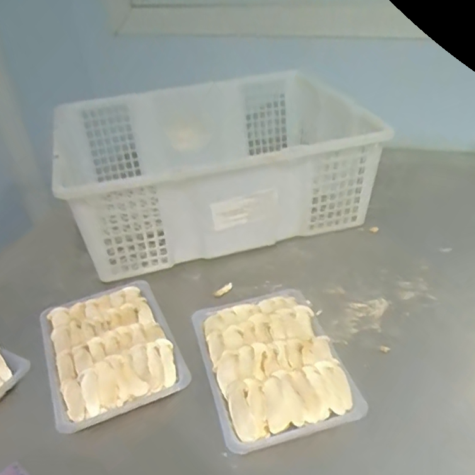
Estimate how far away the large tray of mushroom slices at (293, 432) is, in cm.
57.7
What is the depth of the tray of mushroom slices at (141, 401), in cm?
61.2
